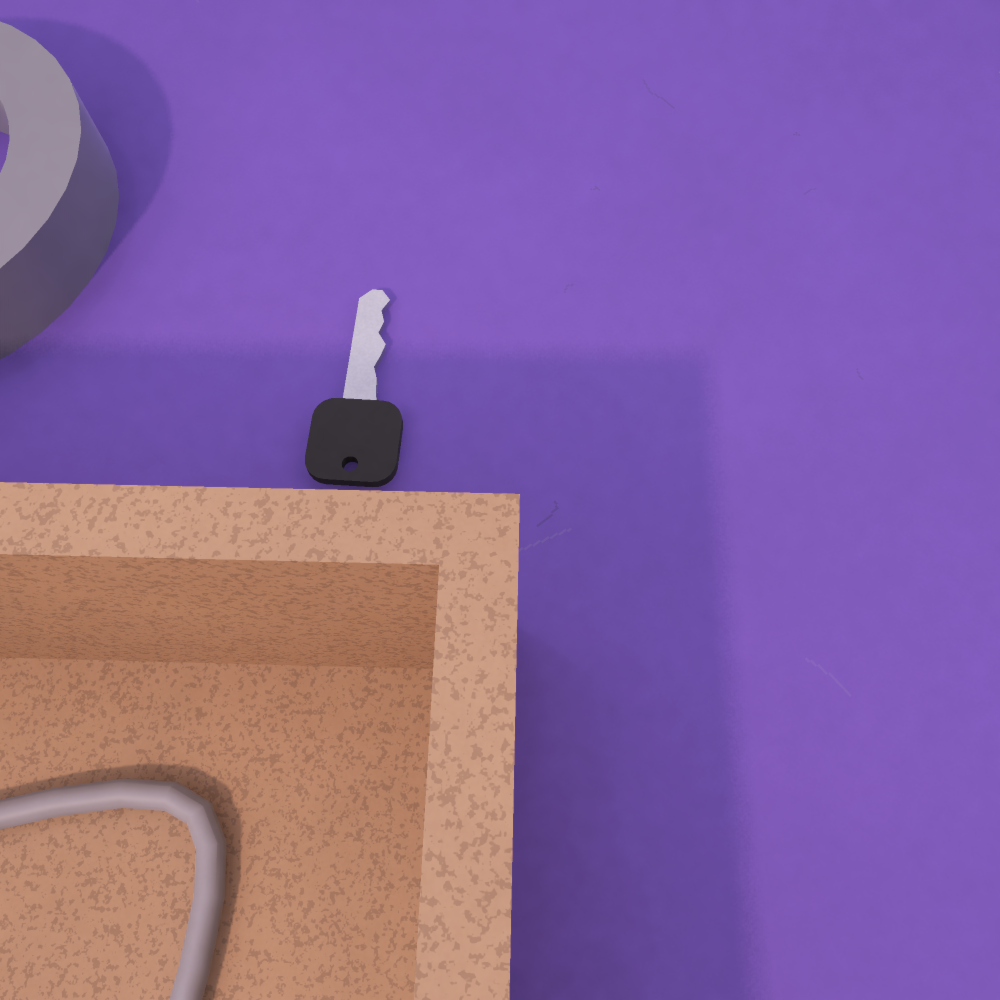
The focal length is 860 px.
camera proximity the key near column 358, row 413 vs pixel column 261, row 892:
pixel column 261, row 892
camera proximity pixel column 427, row 504 vs pixel column 524, row 544:
pixel column 427, row 504
camera proximity pixel column 147, row 513 vs pixel column 425, row 340:
pixel column 147, row 513
camera proximity pixel column 129, row 200 vs pixel column 469, row 570:
pixel column 469, row 570
